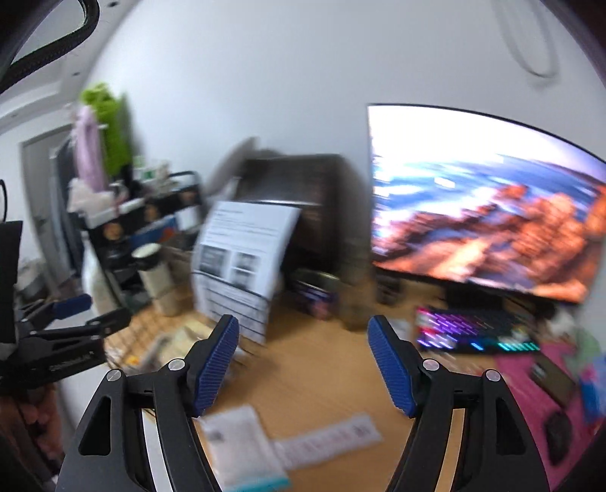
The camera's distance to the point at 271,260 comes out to 440 millimetres.
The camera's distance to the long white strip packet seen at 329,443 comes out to 243 millimetres.
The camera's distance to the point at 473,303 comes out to 457 millimetres.
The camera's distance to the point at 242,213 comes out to 513 millimetres.
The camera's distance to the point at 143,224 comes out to 526 millimetres.
